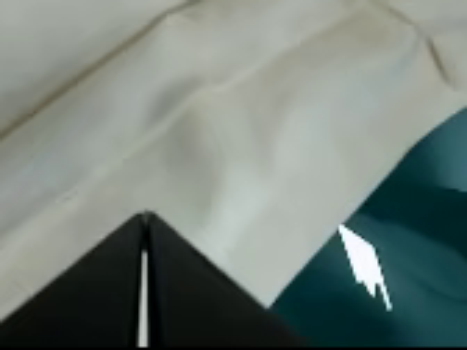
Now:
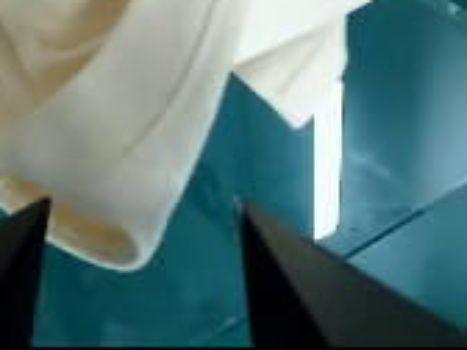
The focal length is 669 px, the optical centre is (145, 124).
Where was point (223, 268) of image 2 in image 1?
out of view
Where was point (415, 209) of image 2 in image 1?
out of view
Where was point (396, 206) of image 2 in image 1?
out of view
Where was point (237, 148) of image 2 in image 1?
out of view
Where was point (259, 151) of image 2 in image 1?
out of view
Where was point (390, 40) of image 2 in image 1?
out of view
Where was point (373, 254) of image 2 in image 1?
out of view
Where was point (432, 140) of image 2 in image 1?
out of view
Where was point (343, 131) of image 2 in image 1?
out of view
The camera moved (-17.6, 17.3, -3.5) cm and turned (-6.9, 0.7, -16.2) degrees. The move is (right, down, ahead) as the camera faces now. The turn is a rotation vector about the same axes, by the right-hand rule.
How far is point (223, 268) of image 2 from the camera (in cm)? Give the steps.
In image 1: out of view, so can't triangulate
Depth ~ 35.9 cm
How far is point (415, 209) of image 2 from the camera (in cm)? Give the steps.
In image 1: out of view, so can't triangulate
Depth ~ 42.4 cm
